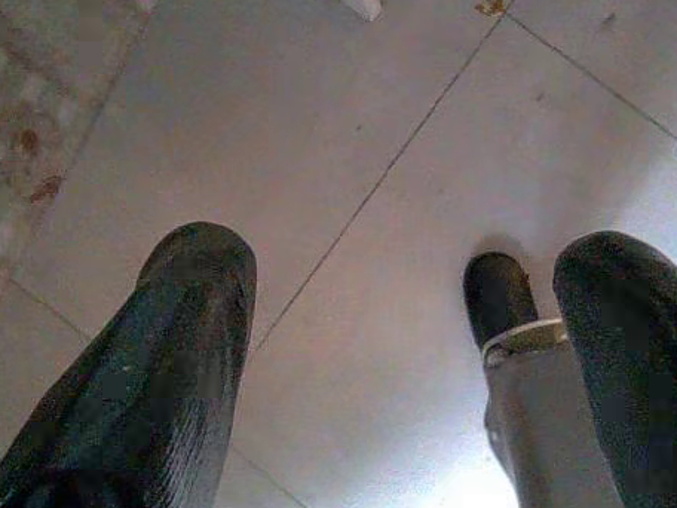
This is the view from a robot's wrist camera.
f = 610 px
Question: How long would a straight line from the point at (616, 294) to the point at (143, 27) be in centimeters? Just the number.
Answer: 68.8

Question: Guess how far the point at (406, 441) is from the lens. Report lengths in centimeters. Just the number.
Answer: 66.6

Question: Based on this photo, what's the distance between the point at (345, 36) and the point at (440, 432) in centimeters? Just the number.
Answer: 43.5

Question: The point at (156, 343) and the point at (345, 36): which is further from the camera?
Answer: point at (345, 36)

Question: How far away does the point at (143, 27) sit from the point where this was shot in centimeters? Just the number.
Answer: 67.0

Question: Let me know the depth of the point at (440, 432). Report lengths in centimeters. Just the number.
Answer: 65.8

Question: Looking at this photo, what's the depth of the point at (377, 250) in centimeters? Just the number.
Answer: 64.8

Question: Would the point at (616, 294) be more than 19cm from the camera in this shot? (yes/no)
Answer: no

